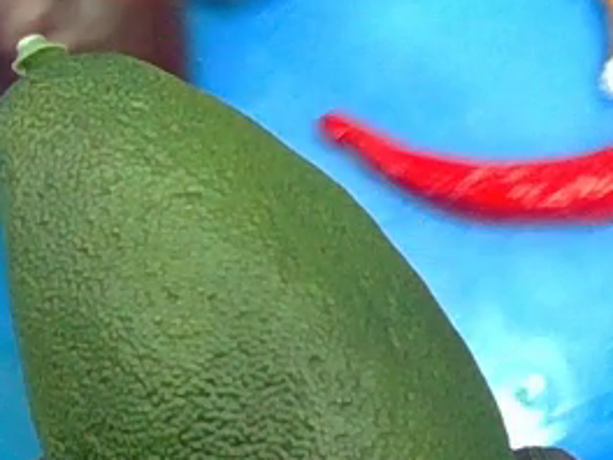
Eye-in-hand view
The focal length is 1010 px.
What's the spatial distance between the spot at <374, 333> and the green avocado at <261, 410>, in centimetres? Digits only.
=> 1.6
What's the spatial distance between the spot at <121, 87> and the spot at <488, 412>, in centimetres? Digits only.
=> 5.9
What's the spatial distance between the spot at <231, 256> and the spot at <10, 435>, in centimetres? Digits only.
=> 14.5
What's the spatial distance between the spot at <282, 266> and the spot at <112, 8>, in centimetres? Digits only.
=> 15.5
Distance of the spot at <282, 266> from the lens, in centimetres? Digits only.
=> 11.3
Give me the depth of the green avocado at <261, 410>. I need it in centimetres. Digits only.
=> 10.8
